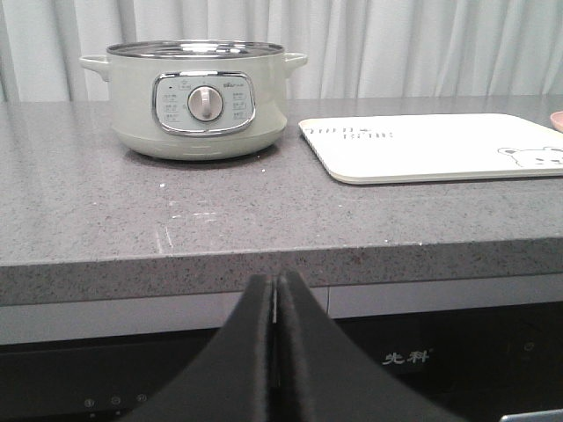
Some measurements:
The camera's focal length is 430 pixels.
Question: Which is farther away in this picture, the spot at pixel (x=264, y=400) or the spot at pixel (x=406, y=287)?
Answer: spot at pixel (x=406, y=287)

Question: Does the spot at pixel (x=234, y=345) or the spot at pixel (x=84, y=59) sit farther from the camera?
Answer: spot at pixel (x=84, y=59)

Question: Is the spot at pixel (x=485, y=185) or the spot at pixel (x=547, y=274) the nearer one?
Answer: spot at pixel (x=547, y=274)

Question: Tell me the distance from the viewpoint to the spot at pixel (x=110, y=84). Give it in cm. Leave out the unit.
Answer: 55.1

